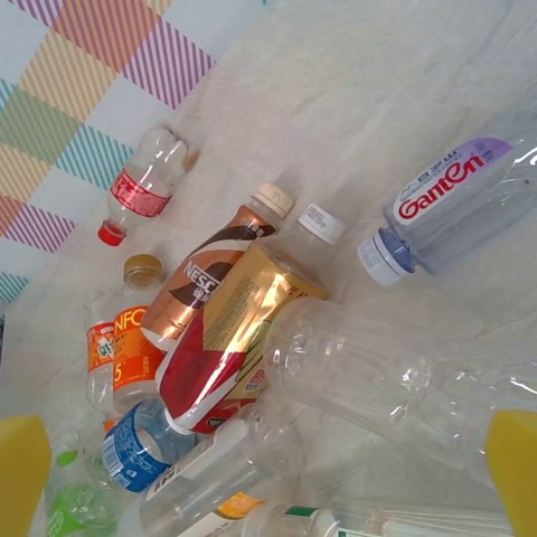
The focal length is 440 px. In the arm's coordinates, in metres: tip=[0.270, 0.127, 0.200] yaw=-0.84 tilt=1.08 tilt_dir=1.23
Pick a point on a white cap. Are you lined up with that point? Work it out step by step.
White cap: at (317, 220)
Going straight down, the gripper lands at: (518, 452)
Gap right in the picture ~ -0.077 m
Gap up in the picture ~ 0.146 m
Picture right, in the arm's axes = (cos(yaw), sin(yaw)) = (cos(-0.84), sin(-0.84)) = (0.667, -0.745)
Picture up, in the arm's axes = (-sin(yaw), cos(yaw)) = (0.745, 0.667)
Move = gap right * picture right + gap up * picture up = -0.077 * (0.667, -0.745) + 0.146 * (0.745, 0.667) = (0.057, 0.155) m
Target = tip + move = (0.270, 0.127) + (0.057, 0.155) = (0.327, 0.282) m
Length of the move = sqrt(0.057**2 + 0.155**2) = 0.165 m
Lined up (within 0.02 m)? 0.165 >= 0.02, so no
